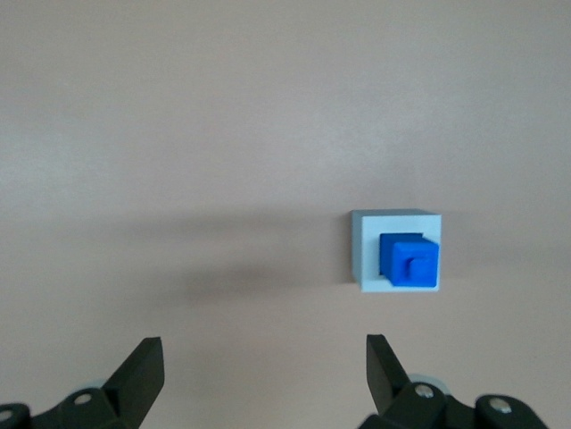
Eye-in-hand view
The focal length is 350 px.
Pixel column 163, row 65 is 0.0 inches above the table.
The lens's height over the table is 18.7 inches.
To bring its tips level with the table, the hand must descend 12.9 inches.
